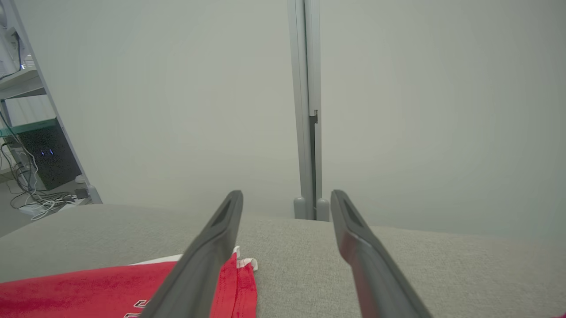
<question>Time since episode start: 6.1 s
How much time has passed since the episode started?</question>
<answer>6.1 s</answer>
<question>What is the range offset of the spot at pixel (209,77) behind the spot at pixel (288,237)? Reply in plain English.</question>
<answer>I'd say 30.3 cm.</answer>
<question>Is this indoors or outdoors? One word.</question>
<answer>Indoors</answer>
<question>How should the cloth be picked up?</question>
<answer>Pinch a fold and lift gently</answer>
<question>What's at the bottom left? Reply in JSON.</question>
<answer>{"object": "red cloth"}</answer>
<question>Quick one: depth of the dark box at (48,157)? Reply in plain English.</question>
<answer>Somewhere near 156.5 cm.</answer>
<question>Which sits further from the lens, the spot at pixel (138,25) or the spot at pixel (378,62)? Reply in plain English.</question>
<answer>Farther: the spot at pixel (138,25)</answer>
